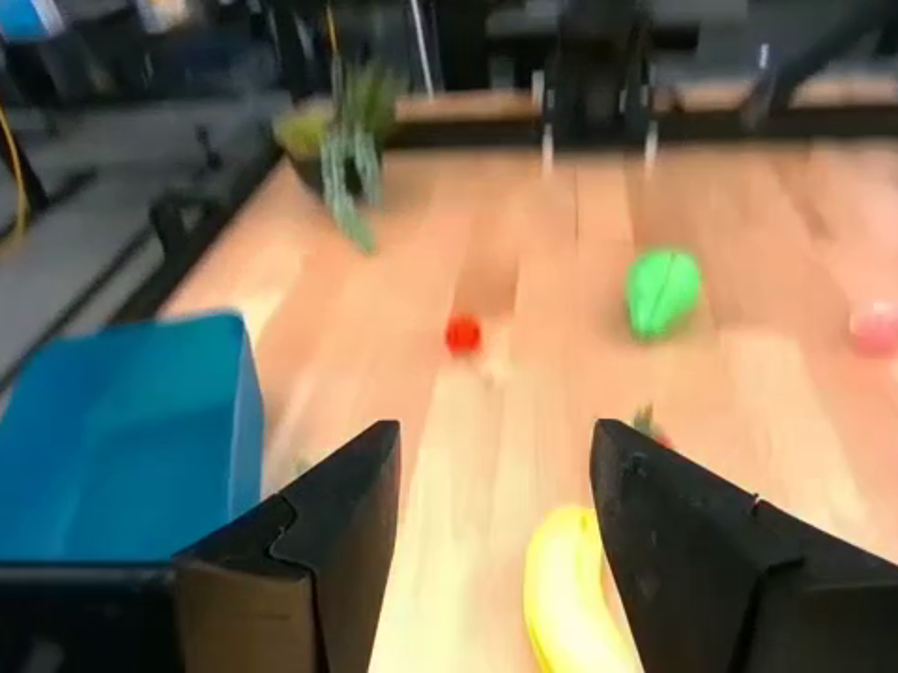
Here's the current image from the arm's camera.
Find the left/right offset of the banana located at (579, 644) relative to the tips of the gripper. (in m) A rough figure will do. right 0.04 meters
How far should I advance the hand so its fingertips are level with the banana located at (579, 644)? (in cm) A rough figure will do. 9 centimeters
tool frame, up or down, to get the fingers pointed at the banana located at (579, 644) down
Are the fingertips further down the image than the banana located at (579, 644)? no
